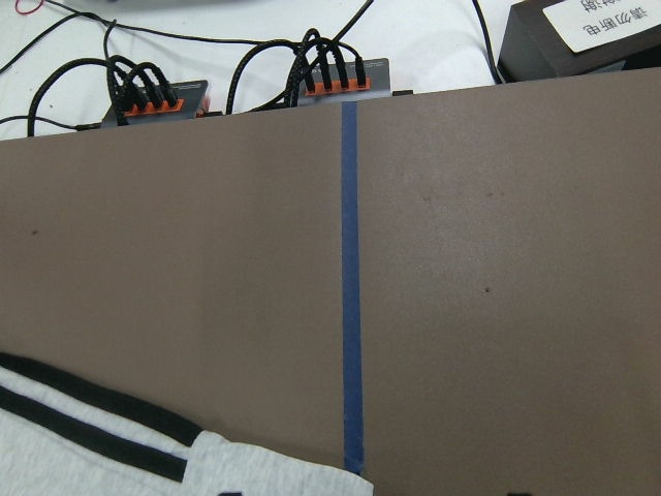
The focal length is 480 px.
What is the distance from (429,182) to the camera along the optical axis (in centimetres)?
27.4

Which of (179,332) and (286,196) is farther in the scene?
(286,196)

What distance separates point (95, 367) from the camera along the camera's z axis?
0.262 m

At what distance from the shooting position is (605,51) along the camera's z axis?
13.04 inches

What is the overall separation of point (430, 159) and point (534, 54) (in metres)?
0.147

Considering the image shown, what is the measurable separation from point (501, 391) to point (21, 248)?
0.292m

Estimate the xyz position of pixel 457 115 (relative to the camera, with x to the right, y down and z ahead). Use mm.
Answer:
(76, -79, 288)

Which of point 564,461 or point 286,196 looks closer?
point 564,461

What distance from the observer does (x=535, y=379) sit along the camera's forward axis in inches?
8.93

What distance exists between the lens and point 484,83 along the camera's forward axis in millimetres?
415

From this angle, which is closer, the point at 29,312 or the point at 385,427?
the point at 385,427

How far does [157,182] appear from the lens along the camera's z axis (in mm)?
302

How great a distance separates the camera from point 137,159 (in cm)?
31.1

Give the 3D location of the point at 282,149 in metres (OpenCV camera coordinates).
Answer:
(-0.031, -0.061, 0.298)

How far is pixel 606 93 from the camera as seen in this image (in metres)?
0.279

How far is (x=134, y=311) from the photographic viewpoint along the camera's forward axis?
0.889 feet

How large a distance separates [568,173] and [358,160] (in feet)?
0.385

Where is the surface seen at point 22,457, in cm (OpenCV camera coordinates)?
(-15.9, 10.8, 24.3)

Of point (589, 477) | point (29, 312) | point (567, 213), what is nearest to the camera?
point (589, 477)

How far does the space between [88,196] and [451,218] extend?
0.227 m

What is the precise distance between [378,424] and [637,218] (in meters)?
0.171

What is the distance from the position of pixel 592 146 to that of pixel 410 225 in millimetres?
112

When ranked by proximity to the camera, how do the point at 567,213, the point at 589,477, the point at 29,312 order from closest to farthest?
the point at 589,477 → the point at 567,213 → the point at 29,312
